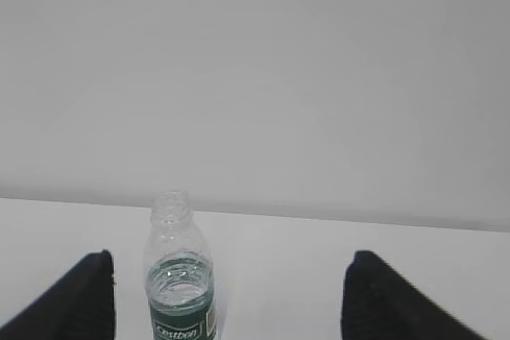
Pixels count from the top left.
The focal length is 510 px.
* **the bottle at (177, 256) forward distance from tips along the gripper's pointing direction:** 248 millimetres
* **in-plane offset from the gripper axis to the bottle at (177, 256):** Left by 34 millimetres and down by 167 millimetres
